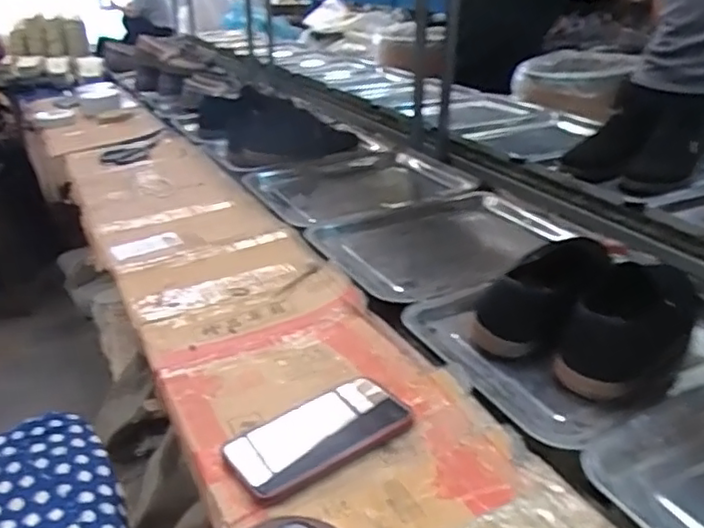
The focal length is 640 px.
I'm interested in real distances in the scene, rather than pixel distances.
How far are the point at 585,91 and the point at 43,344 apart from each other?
1993 millimetres

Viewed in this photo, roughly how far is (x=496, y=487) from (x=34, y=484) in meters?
0.463

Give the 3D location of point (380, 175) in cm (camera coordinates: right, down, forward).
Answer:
(5.8, -18.4, 134.2)

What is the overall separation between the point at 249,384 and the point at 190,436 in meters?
0.094

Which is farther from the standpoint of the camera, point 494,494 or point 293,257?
point 293,257

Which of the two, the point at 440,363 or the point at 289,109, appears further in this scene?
the point at 289,109

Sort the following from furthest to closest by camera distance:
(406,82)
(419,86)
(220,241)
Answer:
(406,82) → (419,86) → (220,241)

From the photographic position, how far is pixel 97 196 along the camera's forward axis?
119.1 centimetres

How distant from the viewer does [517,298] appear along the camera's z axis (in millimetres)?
716

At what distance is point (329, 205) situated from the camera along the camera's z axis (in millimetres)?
1289

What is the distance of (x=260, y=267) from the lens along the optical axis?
896mm

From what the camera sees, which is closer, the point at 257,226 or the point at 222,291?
the point at 222,291

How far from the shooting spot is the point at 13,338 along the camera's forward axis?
1.952 m

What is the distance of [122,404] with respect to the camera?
1.290m

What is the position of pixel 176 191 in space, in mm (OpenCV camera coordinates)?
(-335, -138, 1207)

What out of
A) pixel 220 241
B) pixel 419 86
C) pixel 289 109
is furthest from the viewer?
pixel 419 86

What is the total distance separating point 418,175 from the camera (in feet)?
4.449

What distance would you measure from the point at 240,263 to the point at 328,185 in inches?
17.66

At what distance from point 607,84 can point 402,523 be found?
7.094 ft

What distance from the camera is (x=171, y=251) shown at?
0.966 meters

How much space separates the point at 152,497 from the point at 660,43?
1962 millimetres

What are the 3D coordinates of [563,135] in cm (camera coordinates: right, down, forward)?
(55.7, -34.0, 174.1)

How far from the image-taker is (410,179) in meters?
1.348
